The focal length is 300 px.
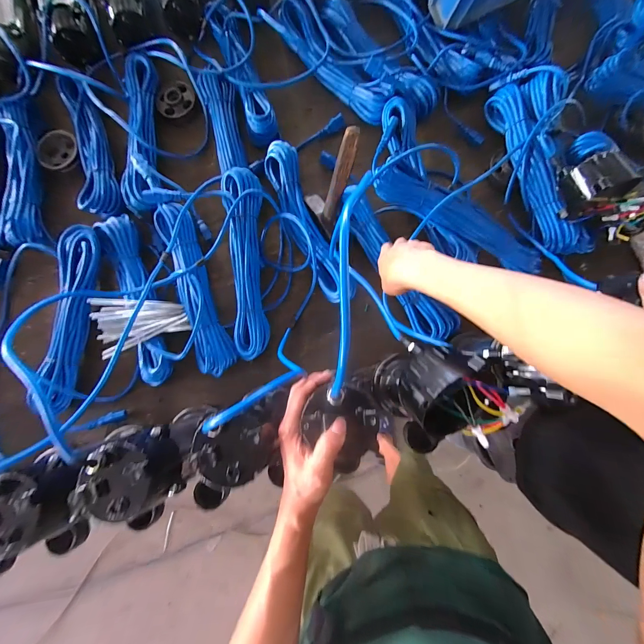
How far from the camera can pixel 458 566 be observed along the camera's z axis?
40.6 centimetres

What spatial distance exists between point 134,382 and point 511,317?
62.3 cm

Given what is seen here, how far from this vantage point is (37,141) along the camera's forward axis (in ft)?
2.202

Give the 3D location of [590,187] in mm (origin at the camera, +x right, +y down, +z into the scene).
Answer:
(418, -210, 466)

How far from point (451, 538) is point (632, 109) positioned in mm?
861

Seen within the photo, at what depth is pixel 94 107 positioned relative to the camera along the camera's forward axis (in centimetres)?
65.3

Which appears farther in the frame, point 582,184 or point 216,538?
point 216,538

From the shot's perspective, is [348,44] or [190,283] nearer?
[190,283]

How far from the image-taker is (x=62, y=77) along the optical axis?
2.092 feet

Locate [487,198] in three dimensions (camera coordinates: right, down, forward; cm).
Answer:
(34.5, -25.7, 62.5)

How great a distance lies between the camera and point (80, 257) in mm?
576

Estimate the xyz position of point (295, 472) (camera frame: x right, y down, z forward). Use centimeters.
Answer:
(-2.9, 16.3, 32.4)

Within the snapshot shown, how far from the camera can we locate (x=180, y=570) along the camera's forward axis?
50.73 inches

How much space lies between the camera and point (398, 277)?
400 mm

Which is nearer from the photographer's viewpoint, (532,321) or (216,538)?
(532,321)

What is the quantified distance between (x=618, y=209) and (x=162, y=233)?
823mm

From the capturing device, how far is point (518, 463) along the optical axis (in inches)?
20.63

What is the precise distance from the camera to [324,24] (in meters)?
0.667

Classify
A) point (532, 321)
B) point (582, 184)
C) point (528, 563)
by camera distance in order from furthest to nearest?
point (528, 563)
point (582, 184)
point (532, 321)

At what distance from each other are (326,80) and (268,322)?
551 millimetres

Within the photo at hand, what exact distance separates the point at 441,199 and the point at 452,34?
1.297 feet

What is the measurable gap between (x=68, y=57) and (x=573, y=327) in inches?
41.86

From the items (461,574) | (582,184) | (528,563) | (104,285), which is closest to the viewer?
(461,574)
